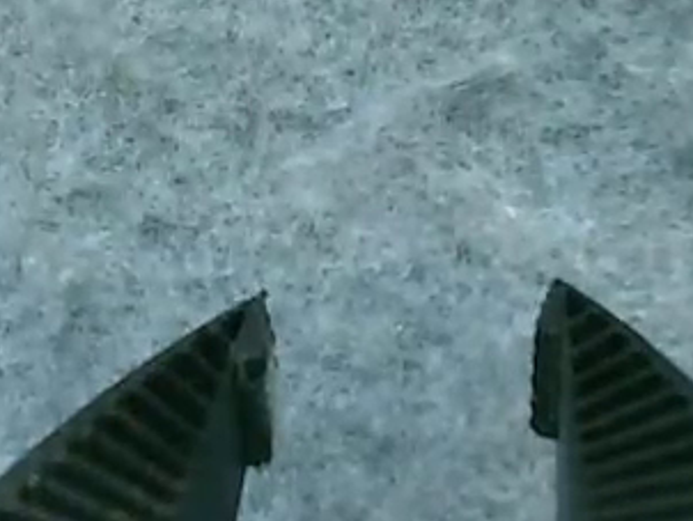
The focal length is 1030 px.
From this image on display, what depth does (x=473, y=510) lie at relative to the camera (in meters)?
0.136

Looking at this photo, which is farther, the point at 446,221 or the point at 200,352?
the point at 446,221

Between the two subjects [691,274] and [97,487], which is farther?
[691,274]

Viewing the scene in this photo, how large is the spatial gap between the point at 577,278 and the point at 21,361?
3.01 inches

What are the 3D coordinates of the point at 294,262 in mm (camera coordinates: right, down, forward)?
(-7, 0, 140)

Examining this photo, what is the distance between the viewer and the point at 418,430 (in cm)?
13.7

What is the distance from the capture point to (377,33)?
13.8cm

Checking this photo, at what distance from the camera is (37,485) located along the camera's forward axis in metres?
0.094

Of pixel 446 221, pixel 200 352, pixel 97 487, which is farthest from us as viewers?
pixel 446 221

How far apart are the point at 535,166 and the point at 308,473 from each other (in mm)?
50

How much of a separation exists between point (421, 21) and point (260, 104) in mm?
25

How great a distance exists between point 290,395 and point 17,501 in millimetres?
52

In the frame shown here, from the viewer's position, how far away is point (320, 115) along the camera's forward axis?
0.139 metres

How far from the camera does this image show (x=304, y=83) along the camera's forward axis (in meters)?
0.140

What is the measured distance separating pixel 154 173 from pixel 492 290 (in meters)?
0.049

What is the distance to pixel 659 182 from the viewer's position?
133 mm

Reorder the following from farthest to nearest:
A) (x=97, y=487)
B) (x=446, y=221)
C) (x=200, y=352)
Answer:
(x=446, y=221) → (x=200, y=352) → (x=97, y=487)

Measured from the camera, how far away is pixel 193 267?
0.142 m

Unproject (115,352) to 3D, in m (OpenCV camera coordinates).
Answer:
(-0.032, 0.013, 0.143)

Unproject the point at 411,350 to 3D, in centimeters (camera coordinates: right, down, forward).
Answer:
(0.9, 1.2, 13.7)

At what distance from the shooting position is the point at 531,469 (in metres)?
0.135

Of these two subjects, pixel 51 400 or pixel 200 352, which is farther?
pixel 51 400
